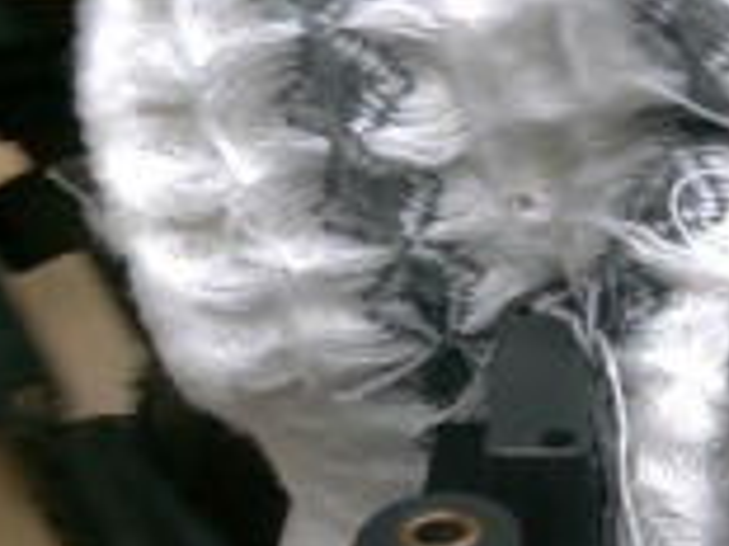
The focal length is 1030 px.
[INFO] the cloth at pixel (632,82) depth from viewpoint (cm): 8.9
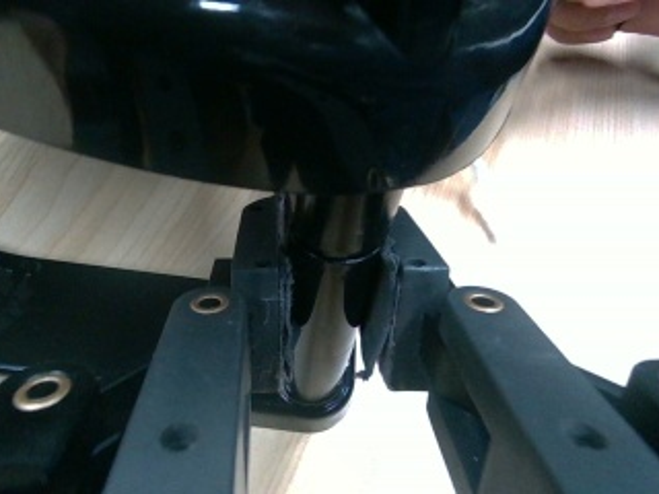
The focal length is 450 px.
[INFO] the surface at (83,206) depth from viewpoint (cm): 16.6
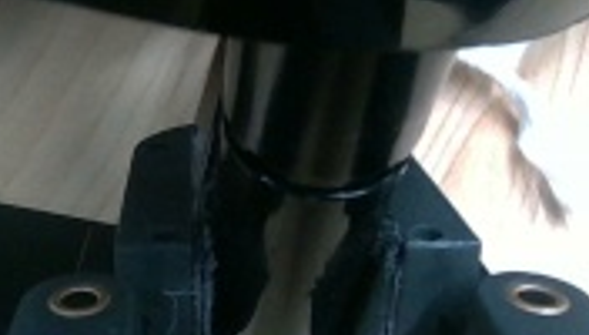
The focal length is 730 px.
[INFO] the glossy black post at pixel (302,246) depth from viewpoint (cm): 7.9
